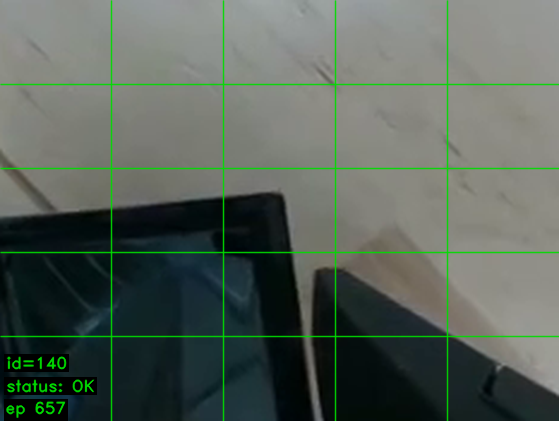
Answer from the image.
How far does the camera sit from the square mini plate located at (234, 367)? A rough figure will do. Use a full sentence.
The depth of the square mini plate located at (234, 367) is 12 cm.
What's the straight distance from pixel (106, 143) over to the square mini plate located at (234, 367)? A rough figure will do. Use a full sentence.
The segment joining pixel (106, 143) and the square mini plate located at (234, 367) has a length of 4 cm.
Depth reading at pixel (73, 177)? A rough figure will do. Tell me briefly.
In camera coordinates, pixel (73, 177) has a depth of 13 cm.
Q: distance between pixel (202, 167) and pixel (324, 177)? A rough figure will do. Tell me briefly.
As the crow flies, pixel (202, 167) to pixel (324, 177) is 2 cm.
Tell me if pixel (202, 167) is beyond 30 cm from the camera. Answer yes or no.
no
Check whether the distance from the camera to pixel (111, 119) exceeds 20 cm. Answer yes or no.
no
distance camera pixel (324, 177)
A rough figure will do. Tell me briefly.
The camera sees pixel (324, 177) at a depth of 12 cm.
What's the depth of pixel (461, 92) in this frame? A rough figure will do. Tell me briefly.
The depth of pixel (461, 92) is 11 cm.
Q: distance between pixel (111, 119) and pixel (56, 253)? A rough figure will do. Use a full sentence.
In the real scene, pixel (111, 119) and pixel (56, 253) are separated by 2 cm, point to point.
